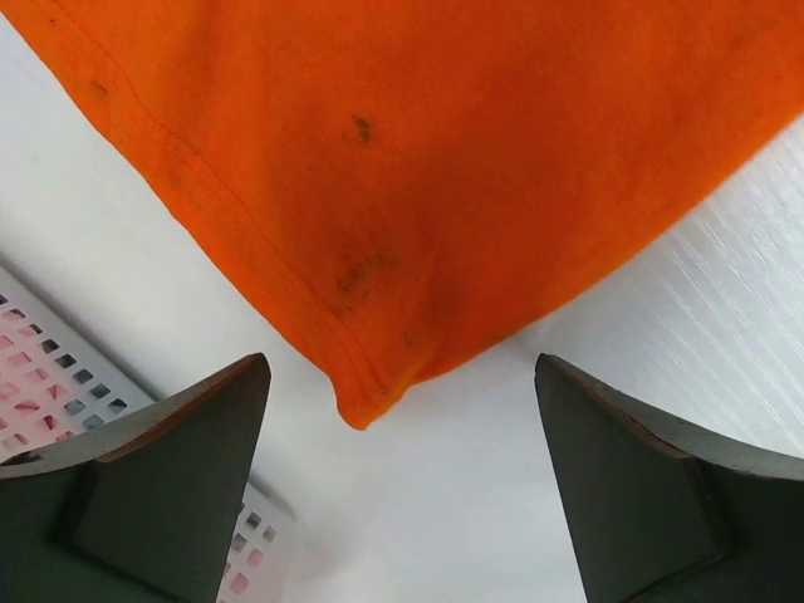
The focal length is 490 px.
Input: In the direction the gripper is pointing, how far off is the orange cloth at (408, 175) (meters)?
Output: 0.032
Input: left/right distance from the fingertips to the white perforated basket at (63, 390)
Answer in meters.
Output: 0.149 left
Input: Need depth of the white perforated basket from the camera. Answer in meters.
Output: 0.216
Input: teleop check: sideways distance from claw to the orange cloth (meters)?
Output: 0.003 right
